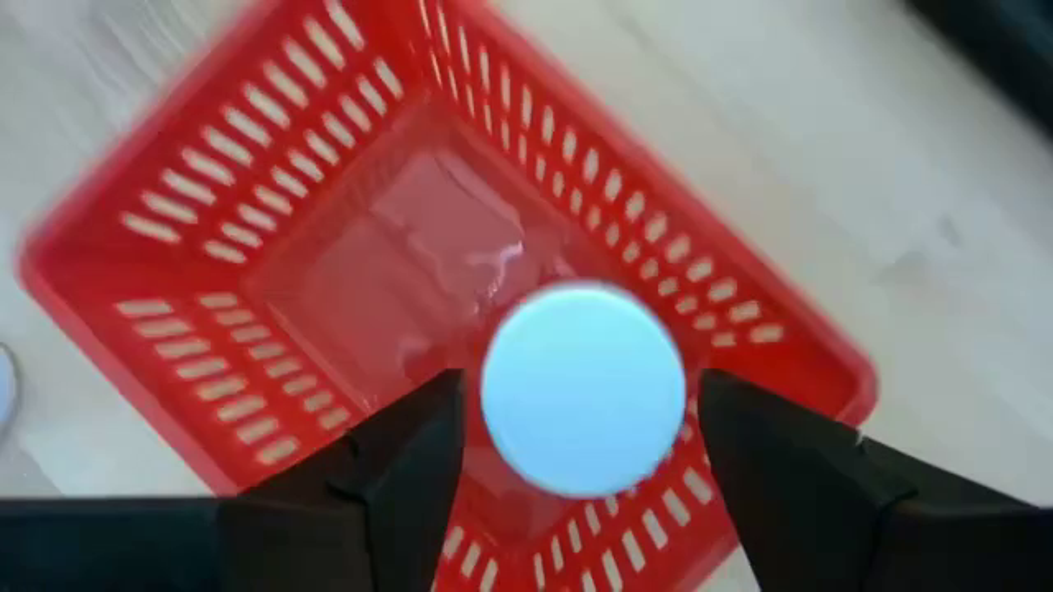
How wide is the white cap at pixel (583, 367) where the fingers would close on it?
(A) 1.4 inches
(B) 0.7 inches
(A) 1.4 inches
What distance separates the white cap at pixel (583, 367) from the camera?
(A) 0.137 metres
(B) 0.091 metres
(B) 0.091 metres
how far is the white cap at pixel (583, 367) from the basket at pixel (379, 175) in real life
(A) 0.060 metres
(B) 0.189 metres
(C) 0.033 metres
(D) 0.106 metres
(D) 0.106 metres
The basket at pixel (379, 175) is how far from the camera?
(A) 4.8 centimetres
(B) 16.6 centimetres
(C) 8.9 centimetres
(B) 16.6 centimetres
